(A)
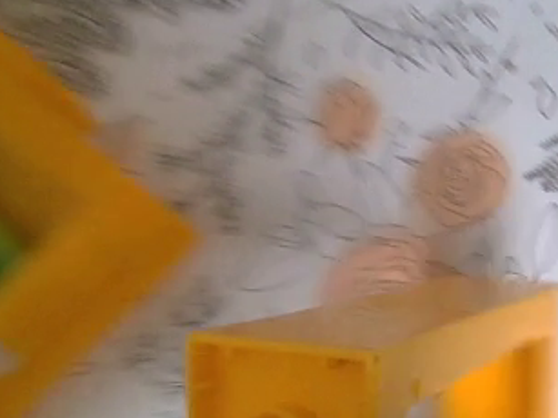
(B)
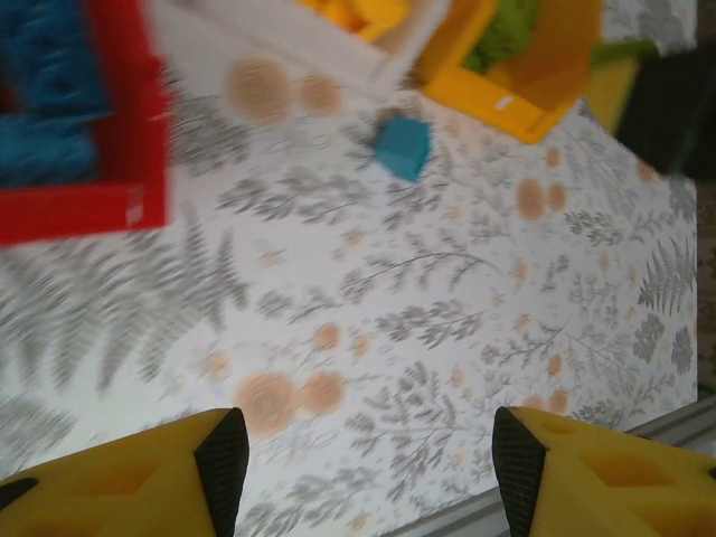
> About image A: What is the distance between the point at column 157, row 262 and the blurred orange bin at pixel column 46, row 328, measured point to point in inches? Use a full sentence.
The direct distance between the point at column 157, row 262 and the blurred orange bin at pixel column 46, row 328 works out to 1.2 in.
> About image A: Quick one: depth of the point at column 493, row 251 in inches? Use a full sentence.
Relative to the camera, the point at column 493, row 251 sits at a depth of 7.8 in.
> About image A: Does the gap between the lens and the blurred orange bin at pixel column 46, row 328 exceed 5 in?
yes
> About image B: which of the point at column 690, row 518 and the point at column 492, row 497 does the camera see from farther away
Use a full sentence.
Looking at the point at column 690, row 518 and the point at column 492, row 497, the one further back is the point at column 492, row 497.
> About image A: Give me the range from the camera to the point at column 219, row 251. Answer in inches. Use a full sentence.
The estimated depth of the point at column 219, row 251 from the camera is 8.3 in.
